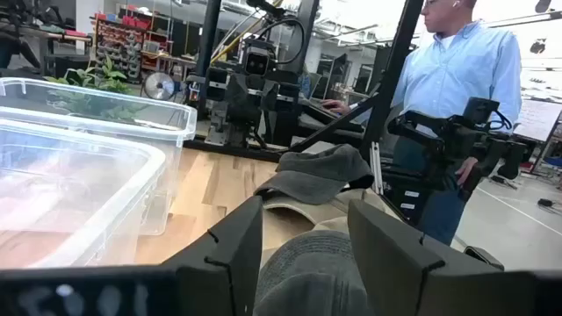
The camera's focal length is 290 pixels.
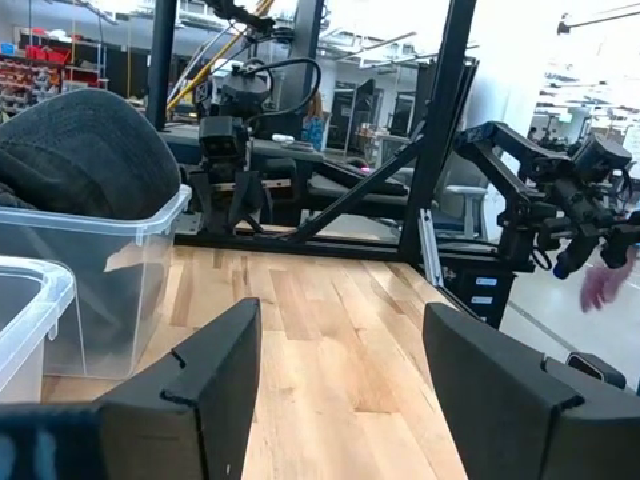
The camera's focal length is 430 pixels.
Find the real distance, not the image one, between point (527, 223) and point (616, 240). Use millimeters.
Roughly 138 mm.
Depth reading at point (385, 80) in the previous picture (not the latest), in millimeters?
Roughly 727 mm.
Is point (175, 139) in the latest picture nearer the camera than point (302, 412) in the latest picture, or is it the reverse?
Point (302, 412) in the latest picture.
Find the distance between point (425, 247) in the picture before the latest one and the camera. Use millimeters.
Roughly 68 mm.
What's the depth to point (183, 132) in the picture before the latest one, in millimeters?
Roughly 353 mm.
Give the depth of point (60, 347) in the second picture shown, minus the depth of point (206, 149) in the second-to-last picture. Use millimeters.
-380 mm.
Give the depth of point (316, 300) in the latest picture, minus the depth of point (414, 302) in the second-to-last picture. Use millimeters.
527 mm.
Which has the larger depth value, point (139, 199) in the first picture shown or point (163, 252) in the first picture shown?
Point (163, 252) in the first picture shown.
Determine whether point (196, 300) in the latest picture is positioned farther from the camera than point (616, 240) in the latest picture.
No.
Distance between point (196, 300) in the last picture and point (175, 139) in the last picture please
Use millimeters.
Roughly 260 mm.
